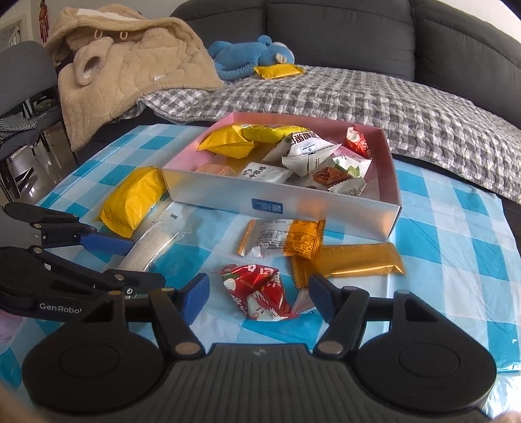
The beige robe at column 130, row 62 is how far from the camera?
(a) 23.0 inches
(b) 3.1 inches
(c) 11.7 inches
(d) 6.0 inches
(a) 23.0 inches
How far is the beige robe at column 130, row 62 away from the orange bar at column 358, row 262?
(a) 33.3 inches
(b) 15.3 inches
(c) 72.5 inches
(a) 33.3 inches
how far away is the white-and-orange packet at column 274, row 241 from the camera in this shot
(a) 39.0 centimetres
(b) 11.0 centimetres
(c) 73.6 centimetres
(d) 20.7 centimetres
(d) 20.7 centimetres
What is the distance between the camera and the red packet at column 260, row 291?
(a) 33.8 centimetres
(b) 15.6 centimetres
(b) 15.6 centimetres
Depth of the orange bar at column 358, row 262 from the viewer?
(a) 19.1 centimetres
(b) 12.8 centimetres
(a) 19.1 centimetres
